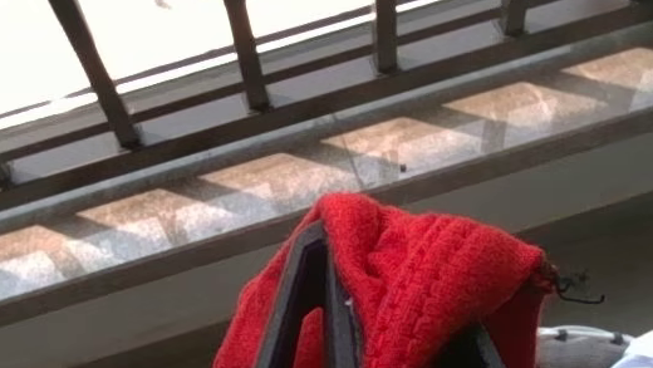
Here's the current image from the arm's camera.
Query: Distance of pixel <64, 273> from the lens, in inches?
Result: 29.9
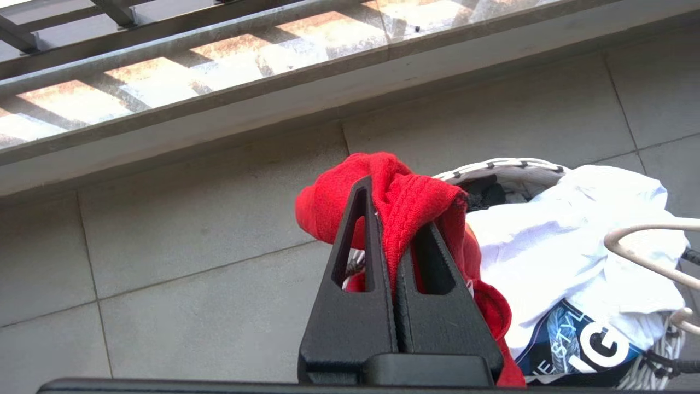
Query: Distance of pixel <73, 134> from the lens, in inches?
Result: 19.4
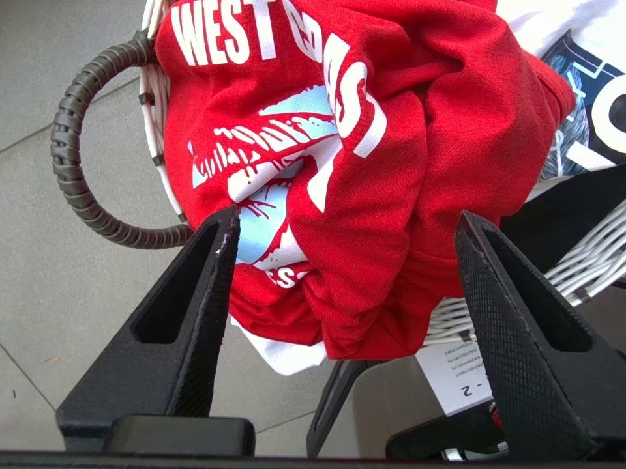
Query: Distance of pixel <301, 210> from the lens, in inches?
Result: 7.3
